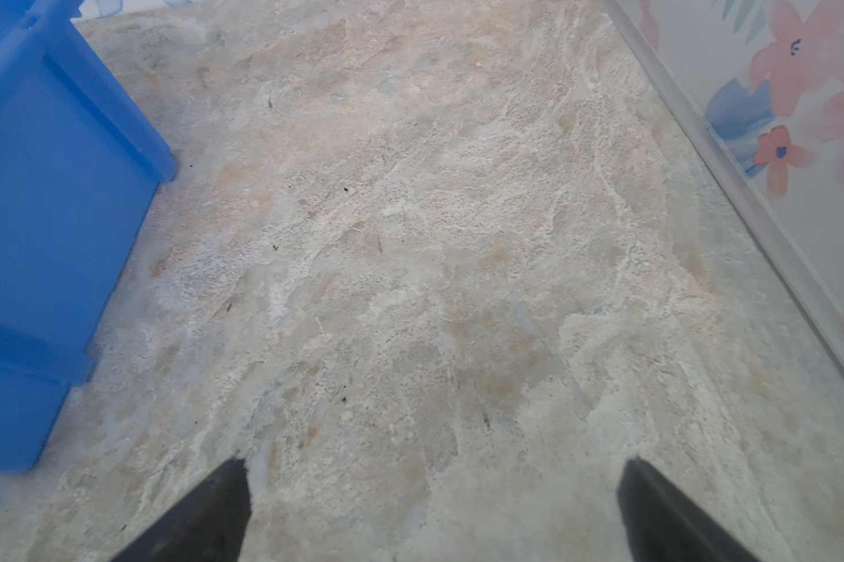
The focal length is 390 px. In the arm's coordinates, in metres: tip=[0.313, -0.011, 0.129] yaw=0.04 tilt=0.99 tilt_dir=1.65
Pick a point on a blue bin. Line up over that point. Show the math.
Blue bin: at (39, 161)
Where the gripper would land: (447, 489)
Error right in the image: about -0.200 m
Error up in the image: about 0.134 m
Image right, in the arm's axes = (cos(yaw), sin(yaw)) = (cos(0.04), sin(0.04)) = (0.999, 0.040)
Image up, in the arm's axes = (-sin(yaw), cos(yaw)) = (-0.040, 0.999)
Move = error right * image right + error up * image up = -0.200 * (0.999, 0.040) + 0.134 * (-0.040, 0.999) = (-0.205, 0.126) m
Goal = tip + move = (0.313, -0.011) + (-0.205, 0.126) = (0.108, 0.115) m
Distance to move = sqrt((-0.205)^2 + 0.126^2) = 0.241 m
Lined up before moving (within 0.02 m)? 0.241 >= 0.02, so no
